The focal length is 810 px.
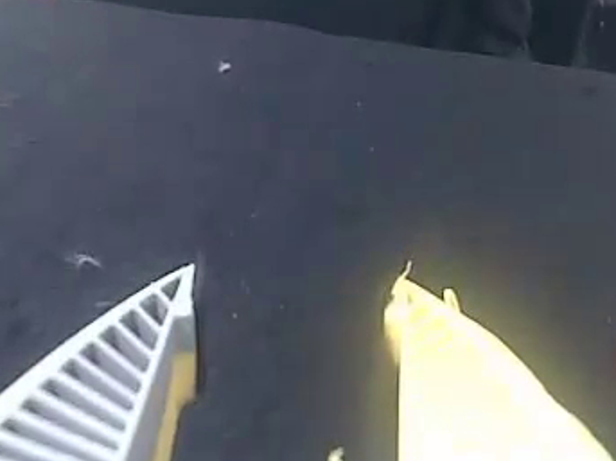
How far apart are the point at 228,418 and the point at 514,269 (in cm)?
12.8

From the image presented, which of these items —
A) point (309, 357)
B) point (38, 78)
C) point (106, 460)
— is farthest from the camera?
point (38, 78)

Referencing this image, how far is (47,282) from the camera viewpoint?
292 mm

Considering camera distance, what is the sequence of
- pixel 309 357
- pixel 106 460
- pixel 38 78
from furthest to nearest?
1. pixel 38 78
2. pixel 309 357
3. pixel 106 460

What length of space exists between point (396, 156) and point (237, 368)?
5.53 inches

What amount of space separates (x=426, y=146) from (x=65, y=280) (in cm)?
17.4

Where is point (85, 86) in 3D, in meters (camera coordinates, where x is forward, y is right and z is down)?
(0.393, -0.109, -0.070)

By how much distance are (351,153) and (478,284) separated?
90 mm

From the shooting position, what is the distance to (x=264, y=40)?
44.1 centimetres

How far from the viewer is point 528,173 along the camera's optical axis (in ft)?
1.205

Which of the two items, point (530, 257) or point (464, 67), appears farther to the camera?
point (464, 67)

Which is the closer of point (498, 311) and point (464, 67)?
point (498, 311)

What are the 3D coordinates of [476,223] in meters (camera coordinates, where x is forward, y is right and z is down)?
(0.337, 0.069, -0.003)

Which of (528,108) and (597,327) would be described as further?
(528,108)

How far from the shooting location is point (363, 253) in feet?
1.043

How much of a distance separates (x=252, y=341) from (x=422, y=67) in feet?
0.695

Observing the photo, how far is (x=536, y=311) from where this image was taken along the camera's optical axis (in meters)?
0.303

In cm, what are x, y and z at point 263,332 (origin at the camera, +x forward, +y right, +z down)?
(28.2, -1.5, 3.4)

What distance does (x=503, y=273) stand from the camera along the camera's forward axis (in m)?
0.316

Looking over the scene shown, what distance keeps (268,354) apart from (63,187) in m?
0.120

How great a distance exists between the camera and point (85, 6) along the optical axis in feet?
1.498

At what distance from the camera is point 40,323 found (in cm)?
27.8

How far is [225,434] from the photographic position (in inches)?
9.86
